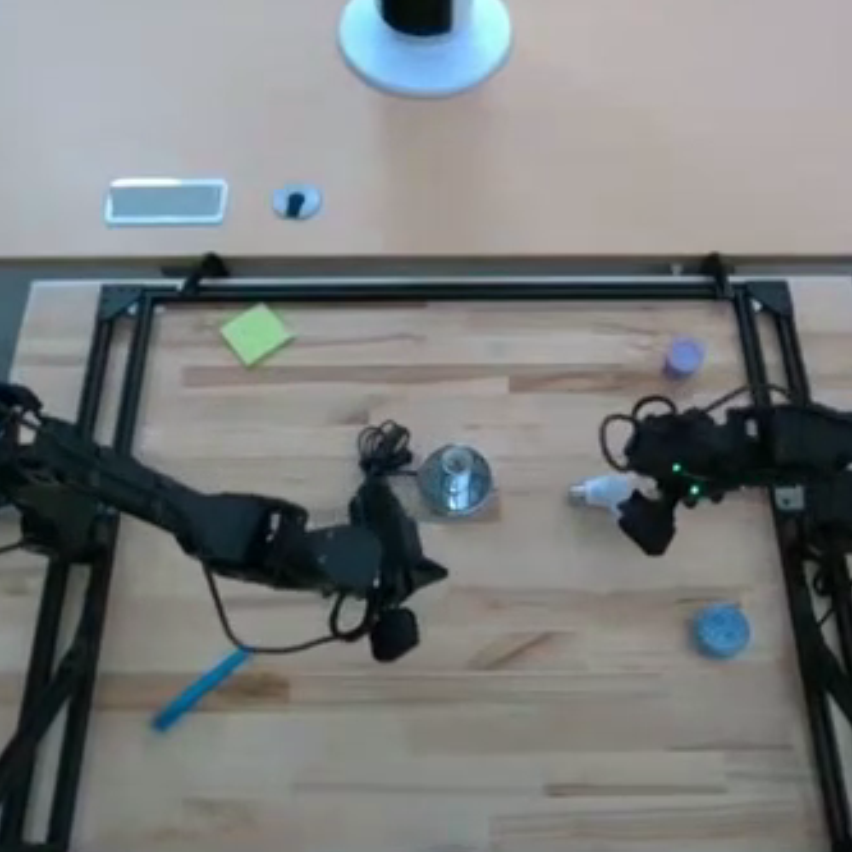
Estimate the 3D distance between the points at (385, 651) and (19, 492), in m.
0.388
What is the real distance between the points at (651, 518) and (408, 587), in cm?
28.0
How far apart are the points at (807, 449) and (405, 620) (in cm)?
42.0
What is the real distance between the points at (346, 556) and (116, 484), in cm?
20.9
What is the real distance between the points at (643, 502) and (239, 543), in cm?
44.2
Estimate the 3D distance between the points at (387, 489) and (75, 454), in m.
0.336
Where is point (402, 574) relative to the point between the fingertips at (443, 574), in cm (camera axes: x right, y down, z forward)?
-4.4, -1.3, -6.1
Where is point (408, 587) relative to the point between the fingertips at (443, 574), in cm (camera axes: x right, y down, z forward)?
-3.9, 0.0, -6.6
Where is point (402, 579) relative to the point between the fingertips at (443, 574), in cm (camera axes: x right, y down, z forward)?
-4.4, -0.8, -6.4
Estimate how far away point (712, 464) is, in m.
0.817
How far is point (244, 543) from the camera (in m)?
0.760
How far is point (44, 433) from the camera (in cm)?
67.3
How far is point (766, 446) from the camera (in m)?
0.788
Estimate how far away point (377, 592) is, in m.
0.848
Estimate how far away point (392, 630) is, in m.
0.806
